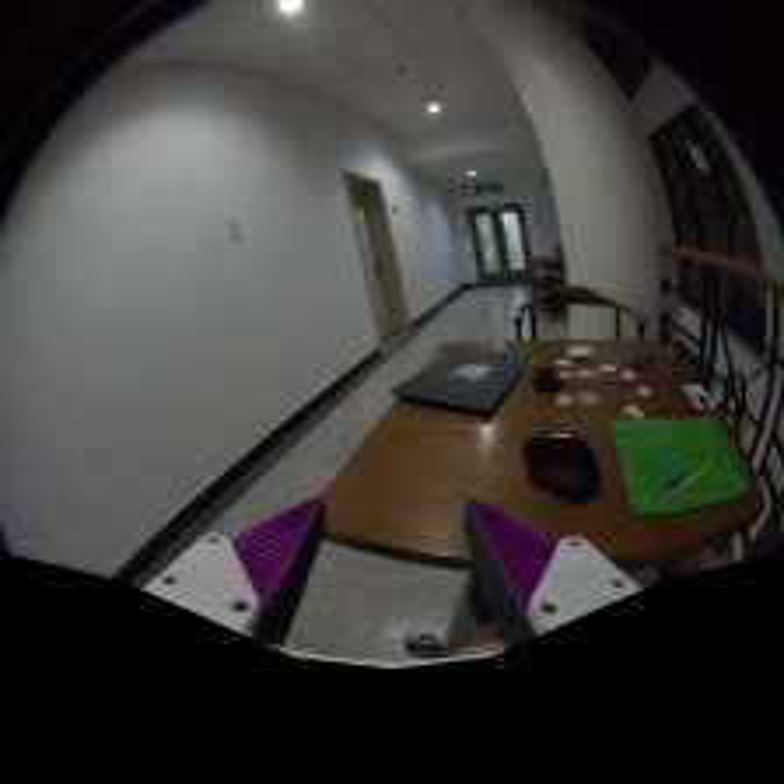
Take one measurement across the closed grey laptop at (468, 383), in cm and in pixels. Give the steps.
Physical size ≈ 23.4 cm
Edge pixels: (404, 383), (512, 383)
Apparent size = 512 - 404 = 108 px
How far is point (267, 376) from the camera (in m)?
1.898
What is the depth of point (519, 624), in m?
0.064
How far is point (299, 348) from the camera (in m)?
2.167
